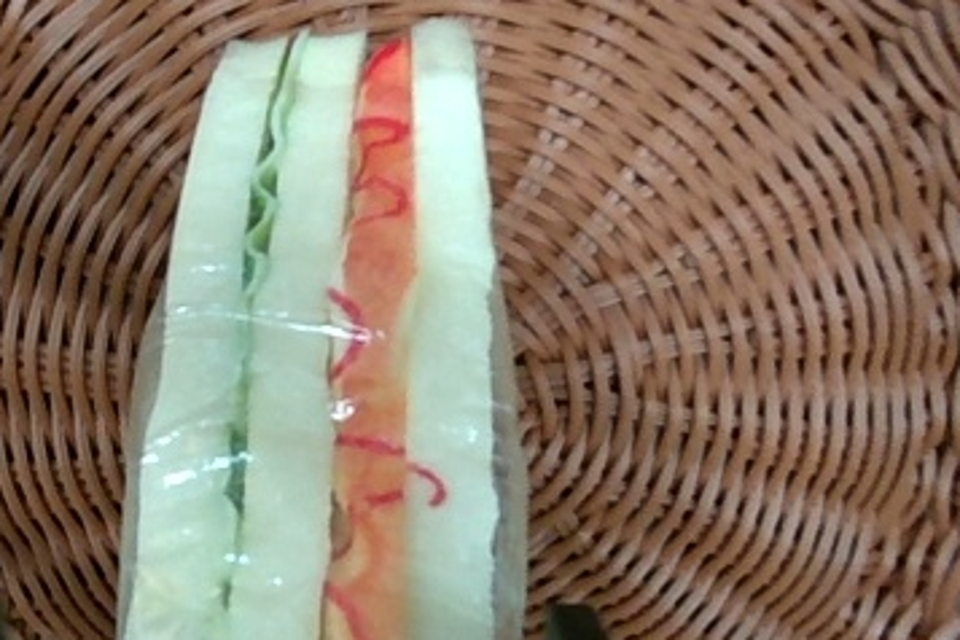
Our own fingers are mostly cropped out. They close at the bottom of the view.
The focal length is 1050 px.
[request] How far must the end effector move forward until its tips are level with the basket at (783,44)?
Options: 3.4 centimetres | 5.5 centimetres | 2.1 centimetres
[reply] 5.5 centimetres
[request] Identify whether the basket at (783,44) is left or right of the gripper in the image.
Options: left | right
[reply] right
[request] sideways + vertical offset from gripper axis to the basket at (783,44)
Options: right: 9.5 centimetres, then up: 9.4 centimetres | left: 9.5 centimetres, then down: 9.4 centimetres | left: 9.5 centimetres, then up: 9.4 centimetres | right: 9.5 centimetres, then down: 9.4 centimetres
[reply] right: 9.5 centimetres, then up: 9.4 centimetres
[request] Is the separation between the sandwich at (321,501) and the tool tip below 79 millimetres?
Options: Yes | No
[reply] Yes
